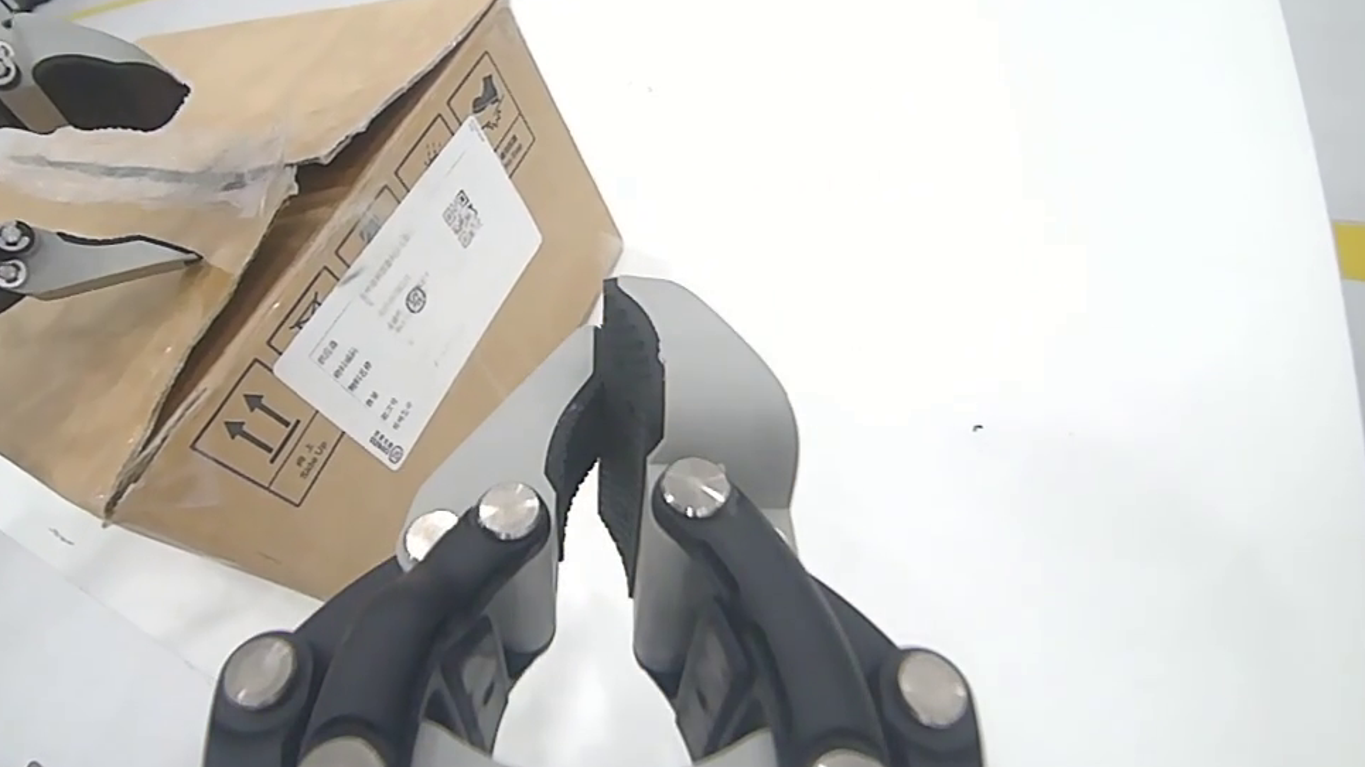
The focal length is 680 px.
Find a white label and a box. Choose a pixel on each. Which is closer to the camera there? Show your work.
White label: at (375, 360), depth ~ 25.9 cm
Box: at (149, 402), depth ~ 20.0 cm
Depths: 20.0 < 25.9
Closer to the camera: box
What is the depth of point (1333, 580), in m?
0.206
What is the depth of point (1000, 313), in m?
0.300
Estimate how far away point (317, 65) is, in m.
0.295
